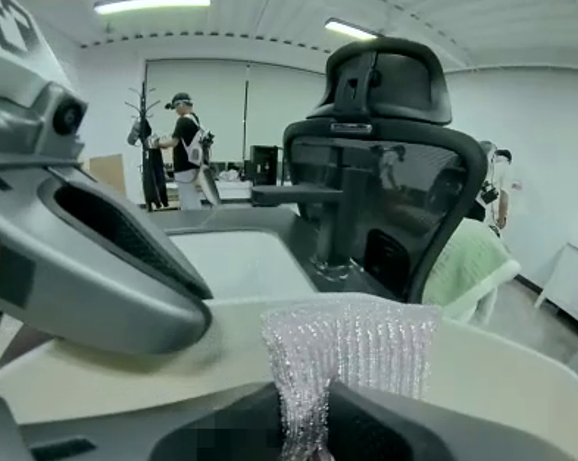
[INFO] the spot at pixel x=188, y=85 distance from viewpoint: 3.5 meters.
[INFO] the spot at pixel x=475, y=94 camera distance: 2.4 meters.
[INFO] more distant: the spot at pixel x=271, y=143 or the spot at pixel x=289, y=135: The spot at pixel x=271, y=143.
[INFO] the spot at pixel x=502, y=310 depth (from camera): 1.4 meters.
